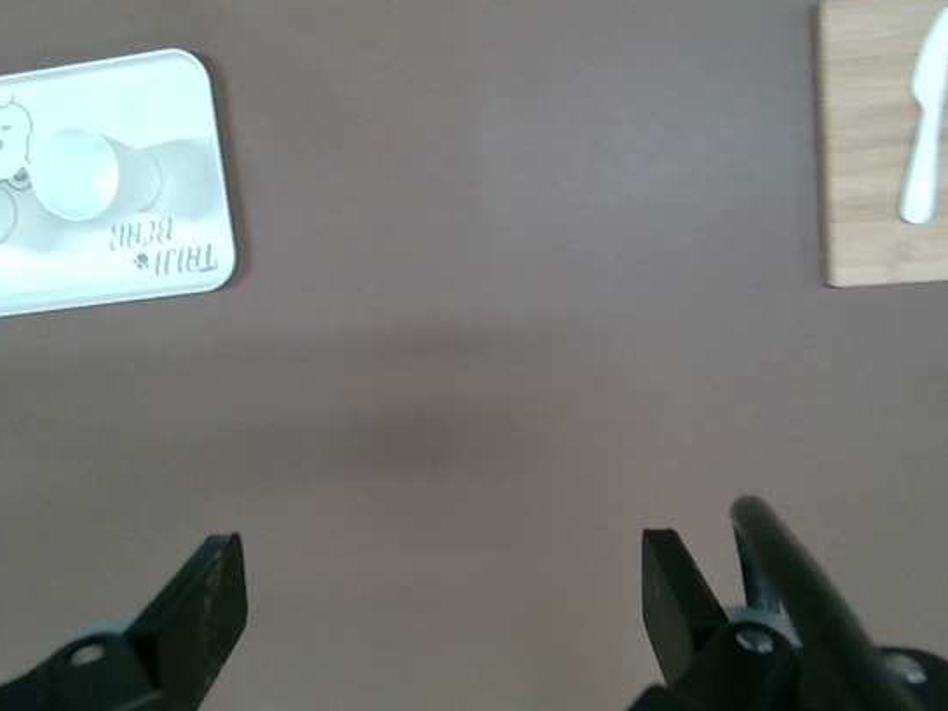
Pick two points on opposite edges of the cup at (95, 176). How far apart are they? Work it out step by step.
Physical span ≈ 7.2 cm
Opposite edges: (95, 133), (95, 218)
Span in pixels = 218 - 133 = 85 px
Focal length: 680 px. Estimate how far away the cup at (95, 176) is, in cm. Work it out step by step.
Depth = focal length · physical span / span in pixels = 680 · 7.2 / 85 = 57.6 cm
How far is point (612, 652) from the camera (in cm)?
62.9
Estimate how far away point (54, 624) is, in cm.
68.0
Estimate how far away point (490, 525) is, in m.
0.628
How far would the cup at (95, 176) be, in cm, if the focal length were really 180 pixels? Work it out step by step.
Depth = focal length · physical span / span in pixels = 180 · 7.2 / 85 = 15.2 cm
